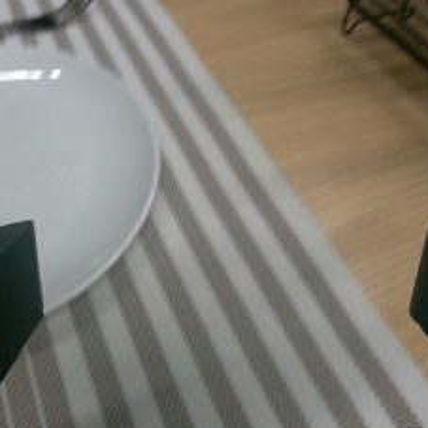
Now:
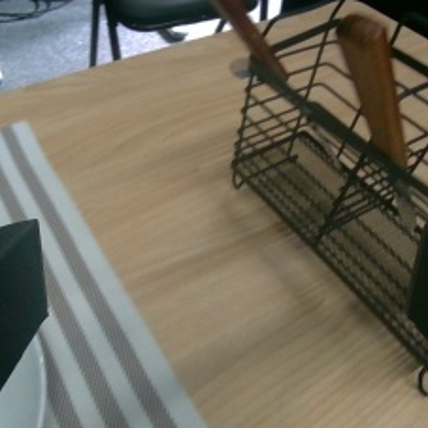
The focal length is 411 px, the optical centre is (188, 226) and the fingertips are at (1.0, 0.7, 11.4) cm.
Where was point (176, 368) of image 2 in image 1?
[284, 170]
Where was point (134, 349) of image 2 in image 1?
[242, 150]
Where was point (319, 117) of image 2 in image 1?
out of view
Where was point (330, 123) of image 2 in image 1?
out of view
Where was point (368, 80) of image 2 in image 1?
out of view
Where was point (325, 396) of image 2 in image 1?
out of view
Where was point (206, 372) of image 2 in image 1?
[314, 177]
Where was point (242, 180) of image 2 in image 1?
[357, 19]
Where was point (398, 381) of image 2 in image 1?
out of view
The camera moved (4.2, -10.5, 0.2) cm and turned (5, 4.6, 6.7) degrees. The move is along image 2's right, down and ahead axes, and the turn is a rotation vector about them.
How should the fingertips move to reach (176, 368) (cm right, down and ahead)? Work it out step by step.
In image 1: (284, 170)
Lens distortion: small
Corrected for the turn = (284, 170) rotated by (-5, -4.6, -6.7) degrees = (244, 198)
Disparity in y = 198 - 368 = -170 px
Pixels from centre = 198 - 226 = -28 px
Depth = (focal length × move down - pixels from centre × move ahead) / disparity = (411 × (-10.5) - (-28) × 0.2) / (-170) = (-4315.5 - (-5.6)) / (-170) = -4309.9 / (-170) = 25.4 cm
Right of the camera = (x - centre x) × depth / focal length = (176 - 188) × 25.4 / 411 = -0.7 cm
Down from the camera = (y - centre y) × depth / focal length = (368 - 226) × 25.4 / 411 = 8.8 cm
Offset = (right, down, depth) - fingertips = (-0.7, 8.8, 25.4) - (1.0, 0.7, 11.4) = (-1.7, 8.1, 14.0) cm
Between the fingers? no
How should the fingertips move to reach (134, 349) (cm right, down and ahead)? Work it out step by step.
In image 1: (242, 150)
Lens distortion: small
Corrected for the turn = (242, 150) rotated by (-5, -4.6, -6.7) degrees = (201, 183)
Disparity in y = 183 - 349 = -166 px
Pixels from centre = 183 - 226 = -43 px
Depth = (focal length × move down - pixels from centre × move ahead) / disparity = (411 × (-10.5) - (-43) × 0.2) / (-166) = (-4315.5 - (-8.6)) / (-166) = -4306.9 / (-166) = 25.9 cm
Right of the camera = (x - centre x) × depth / focal length = (134 - 188) × 25.9 / 411 = -3.4 cm
Down from the camera = (y - centre y) × depth / focal length = (349 - 226) × 25.9 / 411 = 7.8 cm
Offset = (right, down, depth) - fingertips = (-3.4, 7.8, 25.9) - (1.0, 0.7, 11.4) = (-4.4, 7.1, 14.5) cm
Between the fingers? no
